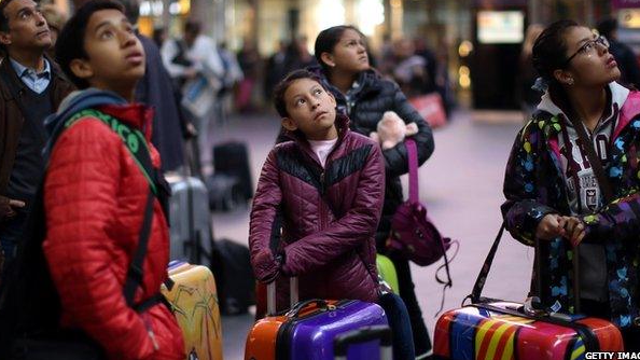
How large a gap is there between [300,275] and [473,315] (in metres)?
0.73

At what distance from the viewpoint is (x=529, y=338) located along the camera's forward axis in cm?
443

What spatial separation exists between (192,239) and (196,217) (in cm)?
17

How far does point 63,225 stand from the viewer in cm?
342

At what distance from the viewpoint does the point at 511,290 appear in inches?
326

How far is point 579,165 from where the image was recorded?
182 inches

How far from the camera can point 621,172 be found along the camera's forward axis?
181 inches

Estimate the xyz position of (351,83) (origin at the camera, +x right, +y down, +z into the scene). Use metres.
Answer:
(0.15, -0.47, 6.19)

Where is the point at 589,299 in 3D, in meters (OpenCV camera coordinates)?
(0.98, 0.43, 4.64)

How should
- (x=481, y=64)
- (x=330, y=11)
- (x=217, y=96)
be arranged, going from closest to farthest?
(x=217, y=96)
(x=481, y=64)
(x=330, y=11)

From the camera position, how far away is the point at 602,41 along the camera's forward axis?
480 cm

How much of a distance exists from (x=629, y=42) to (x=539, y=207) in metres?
12.4

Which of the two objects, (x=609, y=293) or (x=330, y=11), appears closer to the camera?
(x=609, y=293)

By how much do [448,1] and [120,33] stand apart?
3203 centimetres

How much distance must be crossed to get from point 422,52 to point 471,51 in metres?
1.14

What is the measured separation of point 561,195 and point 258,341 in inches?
48.8

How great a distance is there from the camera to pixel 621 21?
55.8ft

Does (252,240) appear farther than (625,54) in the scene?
No

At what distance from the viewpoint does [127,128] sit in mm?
3673

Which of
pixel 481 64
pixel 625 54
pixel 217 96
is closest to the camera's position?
pixel 625 54

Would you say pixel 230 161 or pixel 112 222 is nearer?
pixel 112 222

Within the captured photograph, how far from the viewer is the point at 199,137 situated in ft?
51.7

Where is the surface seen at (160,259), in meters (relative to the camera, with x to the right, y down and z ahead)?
(-0.46, 0.23, 3.69)
